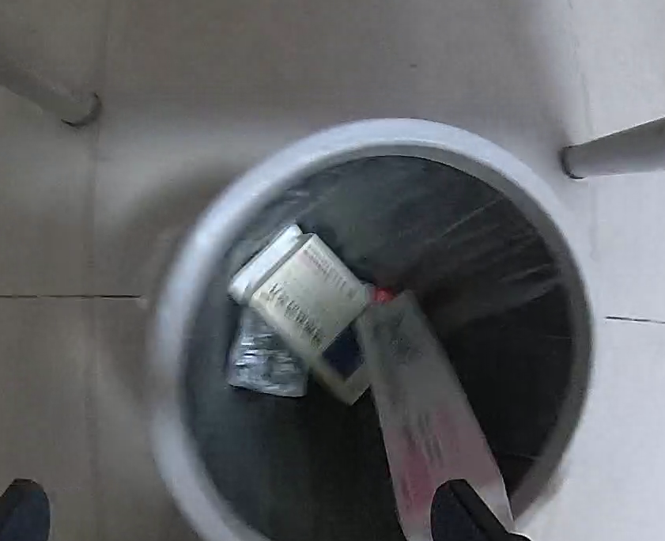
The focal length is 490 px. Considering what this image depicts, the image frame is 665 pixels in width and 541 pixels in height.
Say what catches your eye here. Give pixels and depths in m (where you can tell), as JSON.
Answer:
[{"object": "long toothpaste box", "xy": [432, 417]}, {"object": "silvery blister pack", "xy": [262, 361]}, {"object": "round white trash bin", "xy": [172, 361], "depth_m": 0.223}, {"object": "cream medicine box", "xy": [305, 290]}]

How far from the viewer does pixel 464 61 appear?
52.9 cm

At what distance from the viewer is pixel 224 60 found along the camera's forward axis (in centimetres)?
46.4

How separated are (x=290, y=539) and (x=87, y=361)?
0.306 meters

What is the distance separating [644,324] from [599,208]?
184mm

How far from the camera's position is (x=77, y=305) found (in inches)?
17.17

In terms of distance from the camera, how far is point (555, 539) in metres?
0.566

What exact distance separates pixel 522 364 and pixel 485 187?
116 mm

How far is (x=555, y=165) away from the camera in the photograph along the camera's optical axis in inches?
22.09

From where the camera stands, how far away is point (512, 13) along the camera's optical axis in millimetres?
546

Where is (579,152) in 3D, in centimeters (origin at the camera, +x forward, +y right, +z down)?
(49.9, 29.2, -14.4)

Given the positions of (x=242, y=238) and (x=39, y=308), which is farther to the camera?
(x=39, y=308)

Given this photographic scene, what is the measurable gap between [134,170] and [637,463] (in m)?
0.811

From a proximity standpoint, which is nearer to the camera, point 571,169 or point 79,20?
point 79,20

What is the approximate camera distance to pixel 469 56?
530 millimetres

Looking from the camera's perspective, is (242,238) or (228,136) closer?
(242,238)

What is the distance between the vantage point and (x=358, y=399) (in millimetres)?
425

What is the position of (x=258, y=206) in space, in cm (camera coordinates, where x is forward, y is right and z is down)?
(23.7, -3.6, -3.2)
